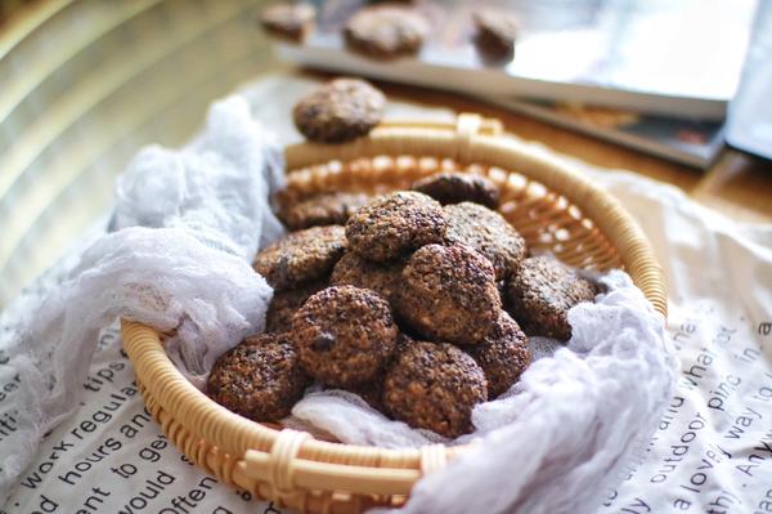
Query: Distance to the spot at [699, 80] exceeds distance to the spot at [471, 309] by how much in mm? Digits only.
Result: 225
Query: What depth does the camera see the oat cookie seen at [449, 294] at in mm? Digits only.
Result: 495
Query: Could you estimate how much farther the spot at [690, 224] is from the camera than the brown cookie seen at [344, 335] in mm? Digits only.
Result: 145
